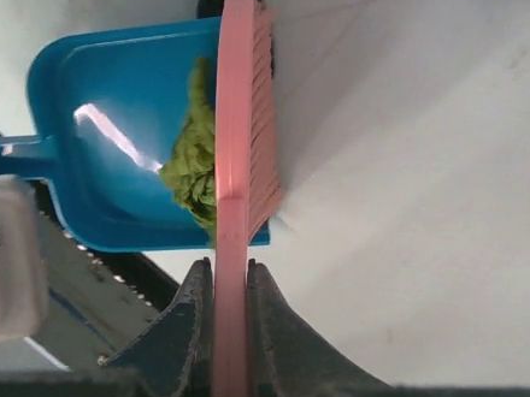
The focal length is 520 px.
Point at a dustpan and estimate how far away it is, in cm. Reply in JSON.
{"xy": [106, 78], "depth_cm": 25.7}
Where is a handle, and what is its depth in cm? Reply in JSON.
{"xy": [17, 156], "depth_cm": 25.7}
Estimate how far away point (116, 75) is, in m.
0.26
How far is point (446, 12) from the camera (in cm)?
22.6
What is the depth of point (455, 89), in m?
0.24
